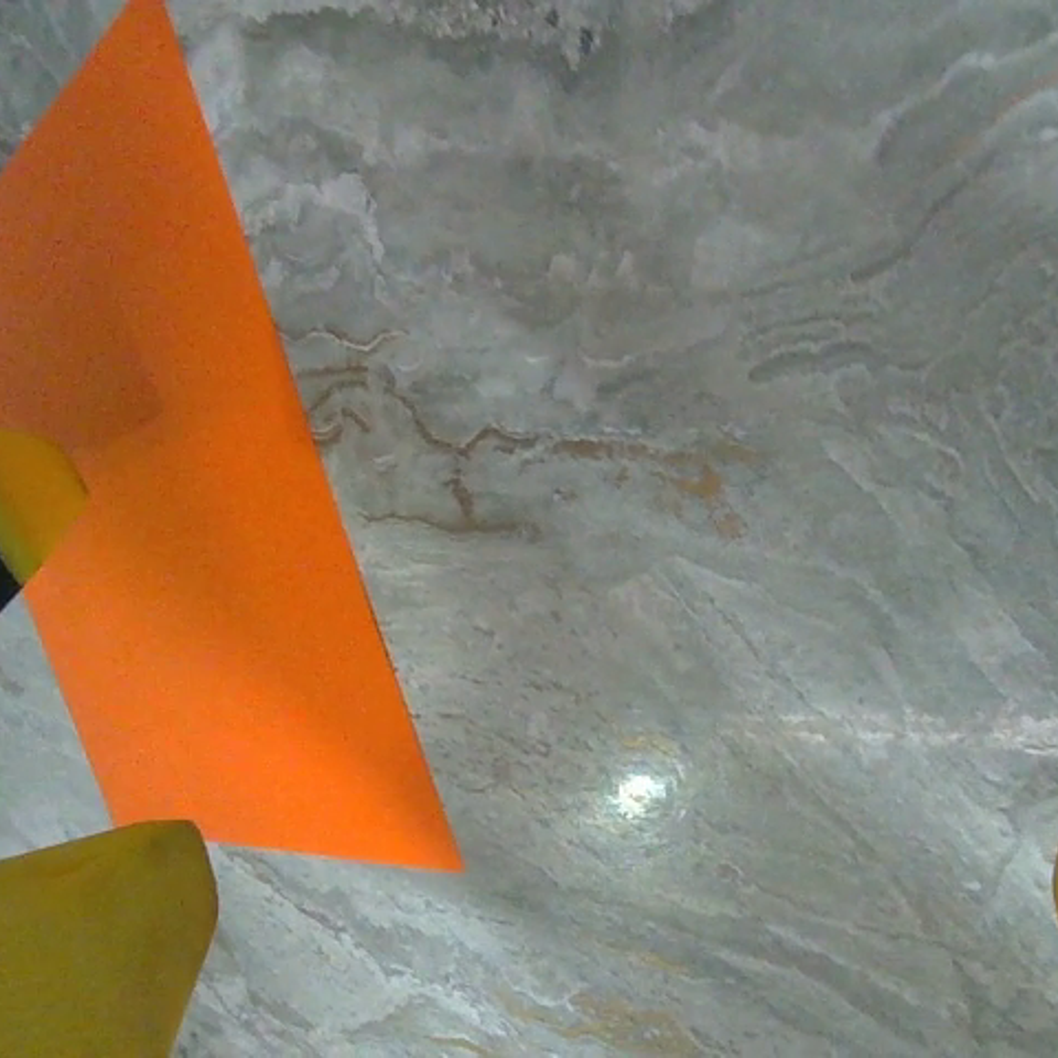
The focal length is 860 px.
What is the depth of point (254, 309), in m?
0.18
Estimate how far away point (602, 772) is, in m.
0.16
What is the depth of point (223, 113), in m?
0.17
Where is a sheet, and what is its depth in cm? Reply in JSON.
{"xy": [162, 505], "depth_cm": 22.6}
